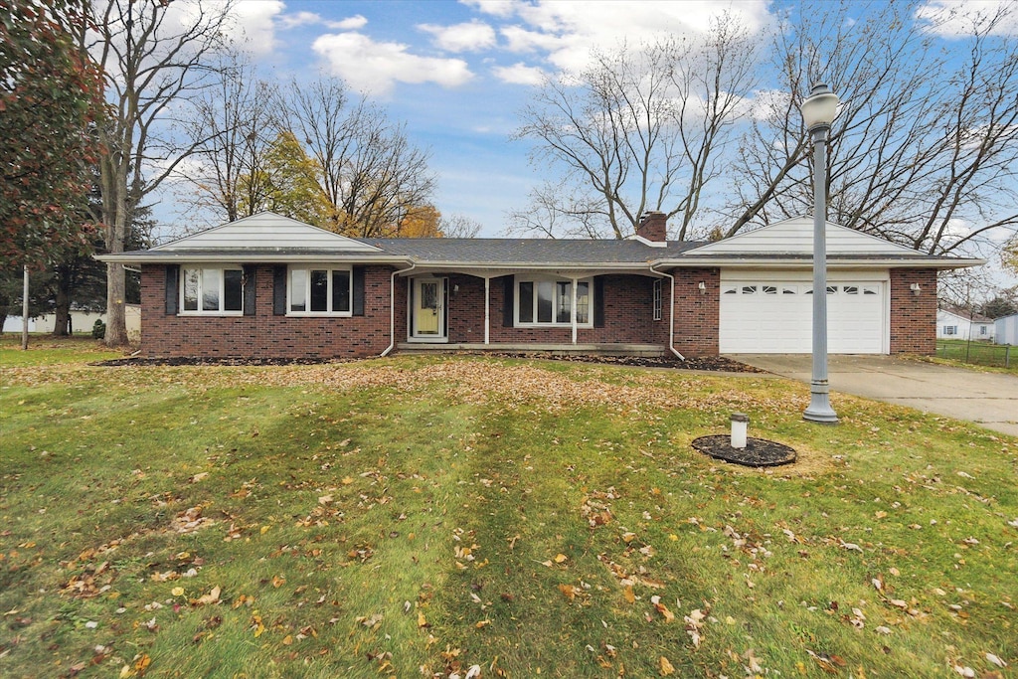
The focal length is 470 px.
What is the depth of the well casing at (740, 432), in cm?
489.5
